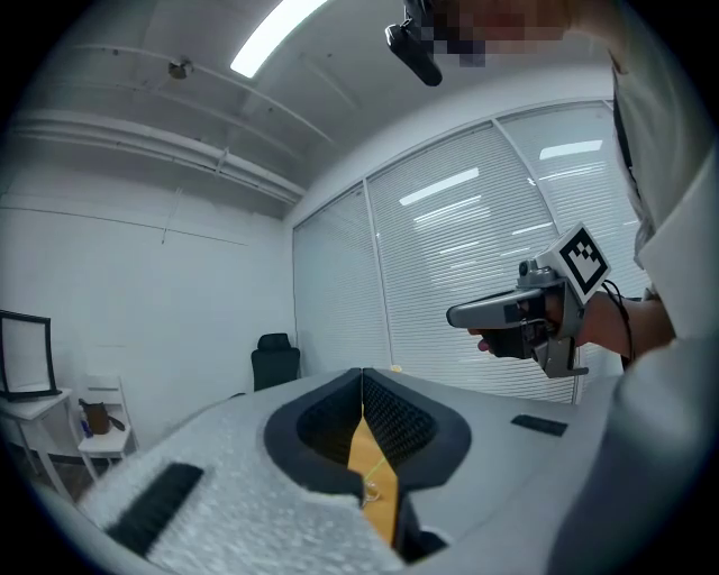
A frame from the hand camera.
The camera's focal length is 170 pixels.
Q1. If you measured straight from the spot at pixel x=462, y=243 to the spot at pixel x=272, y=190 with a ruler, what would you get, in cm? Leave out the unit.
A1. 199.8

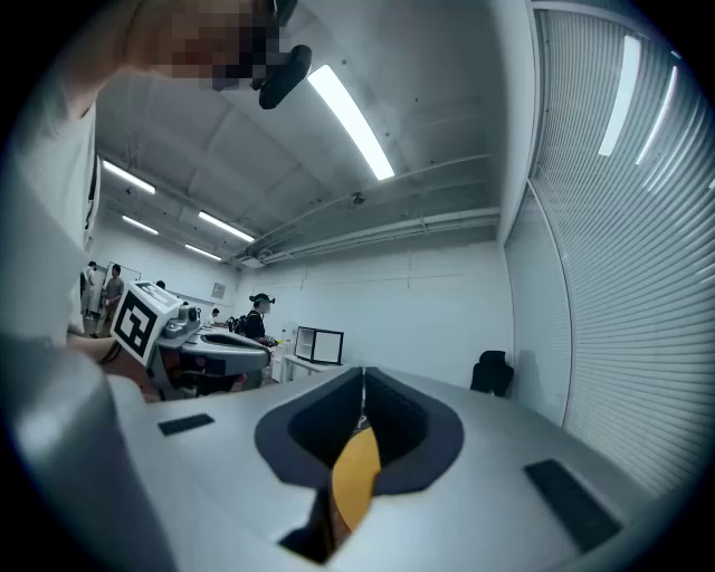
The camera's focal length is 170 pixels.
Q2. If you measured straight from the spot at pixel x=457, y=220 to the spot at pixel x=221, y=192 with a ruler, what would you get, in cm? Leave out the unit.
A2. 483.0

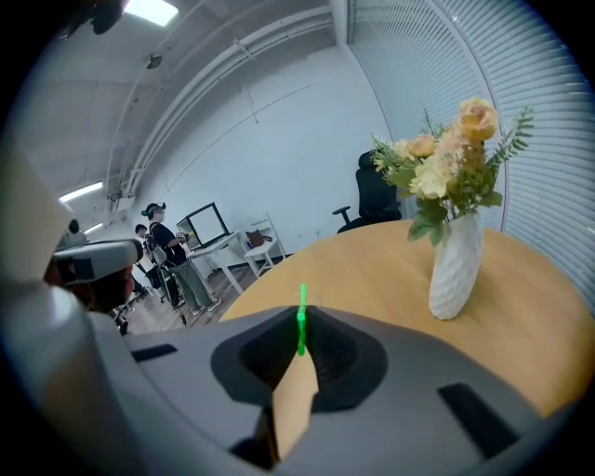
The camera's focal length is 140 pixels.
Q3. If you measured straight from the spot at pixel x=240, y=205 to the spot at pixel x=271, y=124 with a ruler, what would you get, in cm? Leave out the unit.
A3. 126.2

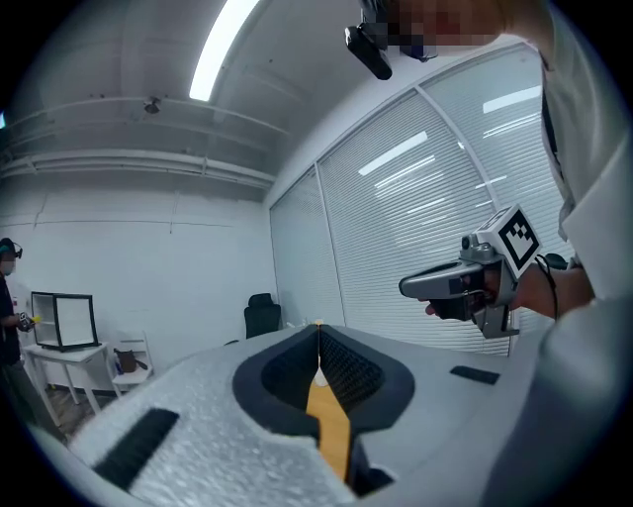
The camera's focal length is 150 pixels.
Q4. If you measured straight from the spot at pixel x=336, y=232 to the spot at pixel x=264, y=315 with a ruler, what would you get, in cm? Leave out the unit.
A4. 144.4

